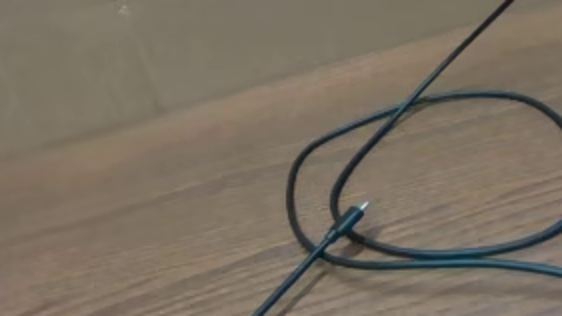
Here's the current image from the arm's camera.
farther from viewpoint the surface at (265, 161) vs the surface at (551, 293): The surface at (265, 161).
the surface at (265, 161) to the surface at (451, 29) dist: 236 millimetres.
the surface at (451, 29) vs the surface at (237, 287) farther: The surface at (451, 29).
the surface at (83, 147) distance from lens: 644 millimetres.
the surface at (395, 289) observed depth: 358 millimetres.
the surface at (81, 209) z distance from camera: 543 millimetres.
